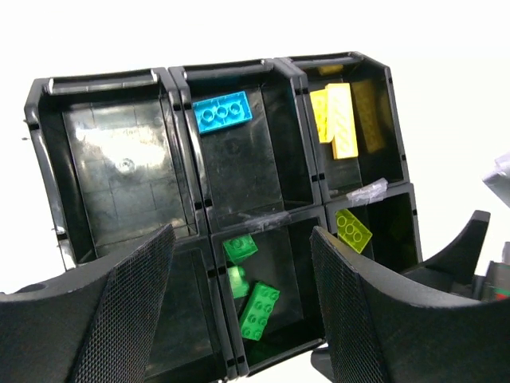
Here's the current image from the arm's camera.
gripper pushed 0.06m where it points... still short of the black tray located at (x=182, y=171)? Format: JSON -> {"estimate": true}
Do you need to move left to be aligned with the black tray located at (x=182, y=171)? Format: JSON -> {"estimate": true}
